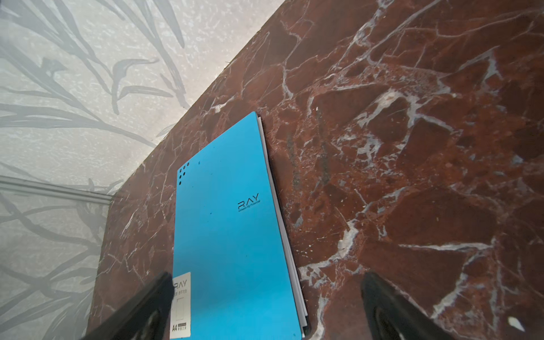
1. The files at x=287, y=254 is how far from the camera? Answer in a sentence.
The camera is separated from the files at x=287, y=254 by 23.2 centimetres.
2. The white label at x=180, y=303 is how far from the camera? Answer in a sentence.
The camera is separated from the white label at x=180, y=303 by 31.6 centimetres.
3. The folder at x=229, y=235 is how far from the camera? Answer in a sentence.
The camera is separated from the folder at x=229, y=235 by 29.1 centimetres.
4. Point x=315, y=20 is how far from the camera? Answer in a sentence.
The camera is separated from point x=315, y=20 by 32.7 centimetres.
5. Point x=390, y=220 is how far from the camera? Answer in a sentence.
The camera is separated from point x=390, y=220 by 18.6 centimetres.
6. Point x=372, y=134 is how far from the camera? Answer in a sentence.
The camera is separated from point x=372, y=134 by 21.8 centimetres.
